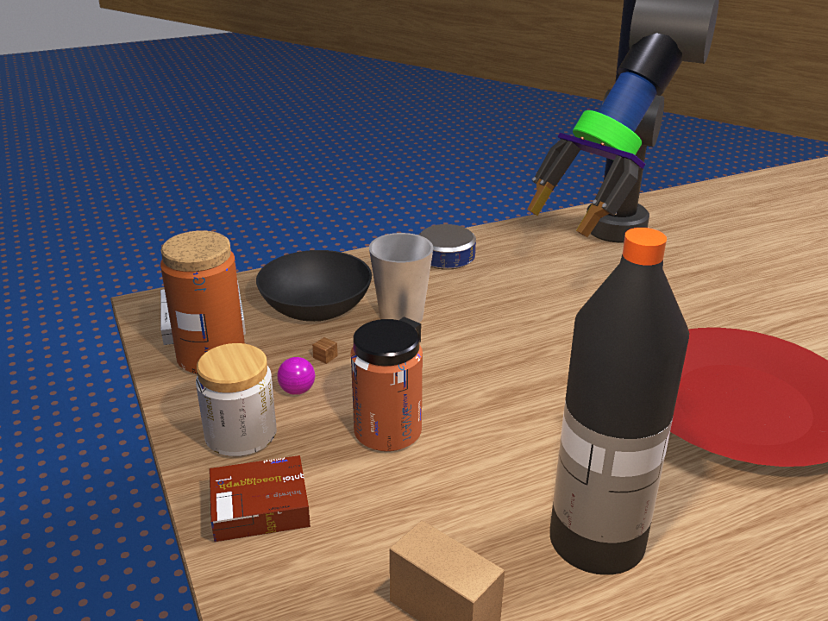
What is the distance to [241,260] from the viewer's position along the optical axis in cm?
270.1

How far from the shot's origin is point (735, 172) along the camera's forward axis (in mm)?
3324

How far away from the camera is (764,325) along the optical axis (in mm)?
1111

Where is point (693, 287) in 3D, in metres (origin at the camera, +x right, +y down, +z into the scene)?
(0.388, -0.032, 1.194)

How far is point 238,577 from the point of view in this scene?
0.757m

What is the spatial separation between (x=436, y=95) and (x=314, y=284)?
312.6 centimetres

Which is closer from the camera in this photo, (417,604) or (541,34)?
(417,604)

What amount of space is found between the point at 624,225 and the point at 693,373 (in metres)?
0.343

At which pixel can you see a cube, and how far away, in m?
(324, 350), 1.024 m

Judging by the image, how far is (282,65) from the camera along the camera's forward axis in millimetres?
4548

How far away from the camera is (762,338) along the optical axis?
1.048 metres

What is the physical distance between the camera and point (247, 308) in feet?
3.750

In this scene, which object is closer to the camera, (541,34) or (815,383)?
(815,383)

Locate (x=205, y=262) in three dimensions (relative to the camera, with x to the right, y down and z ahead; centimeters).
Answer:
(-22.7, -5.2, 93.8)

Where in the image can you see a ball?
[296,375]

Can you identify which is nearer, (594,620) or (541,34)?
(594,620)

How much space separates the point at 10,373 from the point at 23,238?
0.800 meters

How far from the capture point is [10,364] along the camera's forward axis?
2.218 m

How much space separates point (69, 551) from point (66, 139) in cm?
239.5
